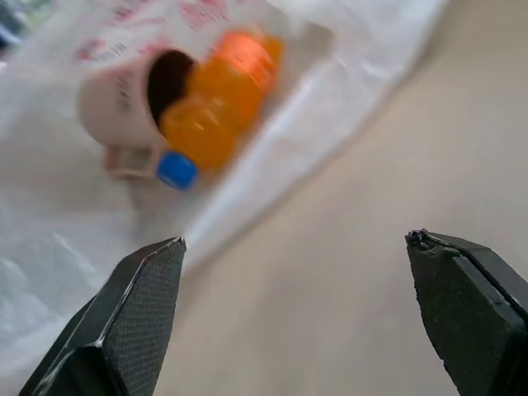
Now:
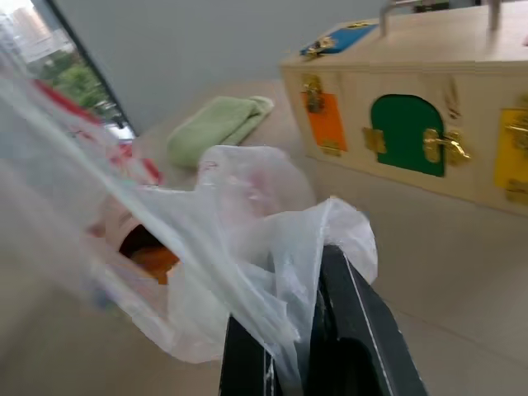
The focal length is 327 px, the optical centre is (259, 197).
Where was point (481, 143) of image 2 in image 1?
out of view
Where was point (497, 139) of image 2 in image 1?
out of view
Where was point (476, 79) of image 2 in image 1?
out of view
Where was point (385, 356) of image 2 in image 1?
on the gripper
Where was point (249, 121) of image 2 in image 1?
out of view
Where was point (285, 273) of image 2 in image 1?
moved
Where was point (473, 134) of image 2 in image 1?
out of view
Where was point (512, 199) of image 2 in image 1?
out of view
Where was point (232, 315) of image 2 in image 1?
on the gripper
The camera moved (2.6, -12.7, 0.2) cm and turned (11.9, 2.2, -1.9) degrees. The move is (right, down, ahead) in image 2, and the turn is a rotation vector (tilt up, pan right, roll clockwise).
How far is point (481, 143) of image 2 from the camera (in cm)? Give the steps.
Match in image 1: out of view, so can't triangulate
Depth ~ 23.7 cm
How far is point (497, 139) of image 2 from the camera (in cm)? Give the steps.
Match in image 1: out of view, so can't triangulate
Depth ~ 22.8 cm
